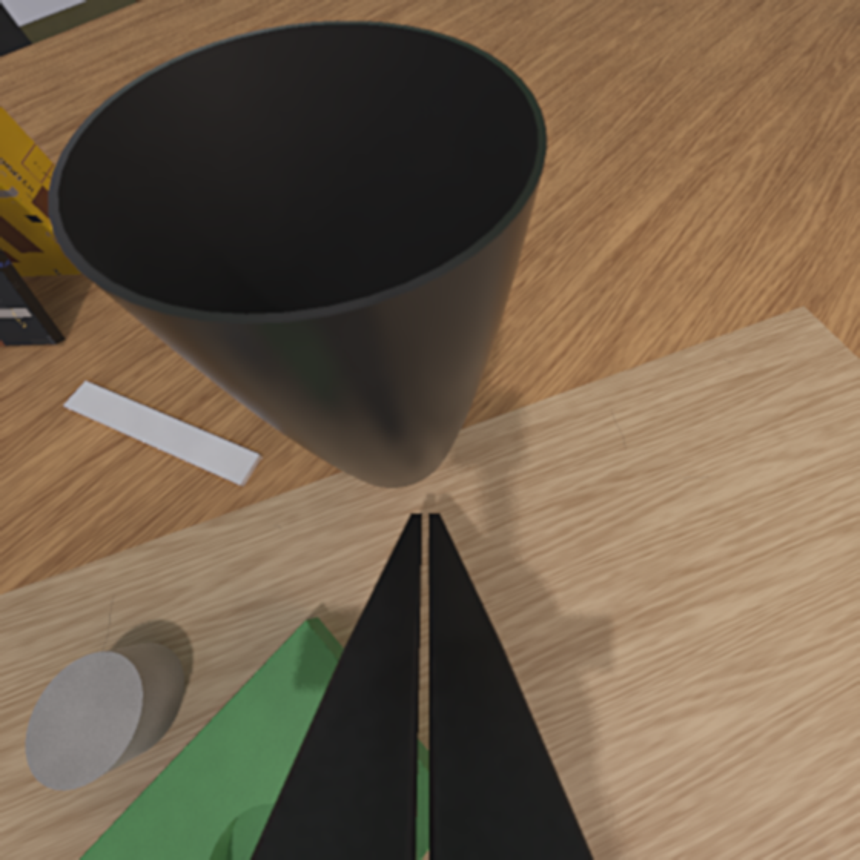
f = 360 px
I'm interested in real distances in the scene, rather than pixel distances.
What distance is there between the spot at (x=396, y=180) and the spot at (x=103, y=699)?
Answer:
Approximately 20.3 centimeters
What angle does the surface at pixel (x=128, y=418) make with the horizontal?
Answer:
Approximately 0°
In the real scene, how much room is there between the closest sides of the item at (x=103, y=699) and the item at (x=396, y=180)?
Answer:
Approximately 10.0 centimeters
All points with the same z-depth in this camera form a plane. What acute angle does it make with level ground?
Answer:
Approximately 24°
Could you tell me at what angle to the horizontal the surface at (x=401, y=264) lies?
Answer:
Approximately 85°
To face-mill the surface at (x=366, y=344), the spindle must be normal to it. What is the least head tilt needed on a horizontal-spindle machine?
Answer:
Approximately 1°
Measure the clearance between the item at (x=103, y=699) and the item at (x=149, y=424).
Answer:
Approximately 7.2 centimeters
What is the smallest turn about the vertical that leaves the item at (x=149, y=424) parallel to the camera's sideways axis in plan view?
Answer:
Approximately 23°
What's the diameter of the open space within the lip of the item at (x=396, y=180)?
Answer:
Approximately 8.4 centimeters
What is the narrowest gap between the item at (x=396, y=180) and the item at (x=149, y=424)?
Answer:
Approximately 3.8 centimeters
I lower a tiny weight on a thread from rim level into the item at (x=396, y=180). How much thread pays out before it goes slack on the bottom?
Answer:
Approximately 12.9 centimeters
